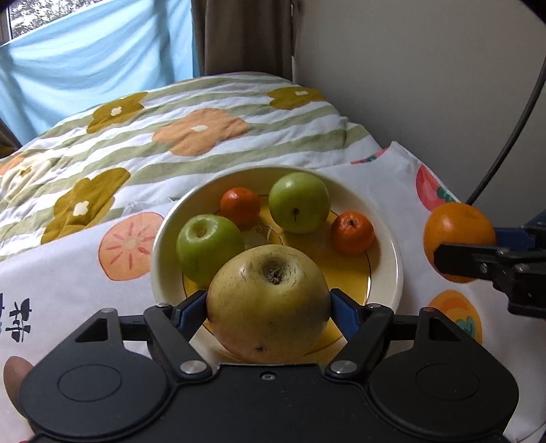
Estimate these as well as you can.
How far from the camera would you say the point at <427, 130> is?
I'd say 634 millimetres.

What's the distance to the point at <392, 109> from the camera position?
Close to 735 millimetres.

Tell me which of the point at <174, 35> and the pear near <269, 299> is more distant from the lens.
I'd go with the point at <174, 35>.

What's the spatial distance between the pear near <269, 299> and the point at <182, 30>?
They're about 1489 millimetres apart.

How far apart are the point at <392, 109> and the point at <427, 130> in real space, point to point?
Just about 163 millimetres.

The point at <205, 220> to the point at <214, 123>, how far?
Roughly 645 millimetres.

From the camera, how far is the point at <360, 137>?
Roughly 636 millimetres from the viewpoint.

